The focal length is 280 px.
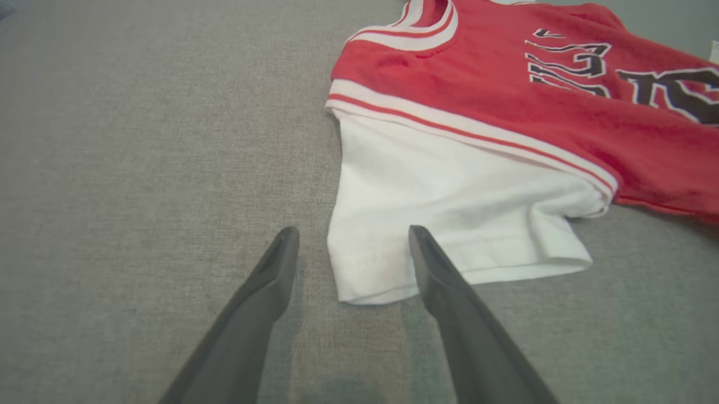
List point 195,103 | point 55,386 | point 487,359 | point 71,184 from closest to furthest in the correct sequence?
point 487,359, point 55,386, point 71,184, point 195,103

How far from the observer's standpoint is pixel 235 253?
4.59 inches

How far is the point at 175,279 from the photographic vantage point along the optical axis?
11.0 centimetres

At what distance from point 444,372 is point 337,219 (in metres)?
0.07

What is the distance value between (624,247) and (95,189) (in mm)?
258

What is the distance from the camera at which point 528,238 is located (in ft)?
0.41

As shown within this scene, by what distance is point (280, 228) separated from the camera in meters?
0.12

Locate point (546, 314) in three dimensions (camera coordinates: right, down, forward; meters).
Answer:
(0.080, 0.051, 0.115)

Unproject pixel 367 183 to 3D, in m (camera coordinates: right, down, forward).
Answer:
(0.005, -0.005, 0.134)

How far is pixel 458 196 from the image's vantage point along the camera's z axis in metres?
0.13

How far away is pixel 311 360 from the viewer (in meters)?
0.10

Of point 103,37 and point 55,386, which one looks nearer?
point 55,386

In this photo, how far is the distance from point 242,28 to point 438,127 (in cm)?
17.6

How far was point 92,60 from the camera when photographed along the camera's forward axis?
0.598 ft

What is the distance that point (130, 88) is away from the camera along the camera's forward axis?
165 millimetres

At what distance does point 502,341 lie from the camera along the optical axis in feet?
0.19

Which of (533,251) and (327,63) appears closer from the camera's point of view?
(533,251)

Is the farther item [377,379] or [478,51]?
[478,51]

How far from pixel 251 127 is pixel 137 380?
120 mm

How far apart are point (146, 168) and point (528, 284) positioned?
0.612 ft

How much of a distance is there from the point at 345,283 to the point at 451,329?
0.05m

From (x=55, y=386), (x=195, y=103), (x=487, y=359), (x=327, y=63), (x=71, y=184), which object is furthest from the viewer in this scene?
(x=327, y=63)

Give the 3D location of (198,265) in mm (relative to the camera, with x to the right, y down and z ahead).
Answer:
(-65, 29, 113)
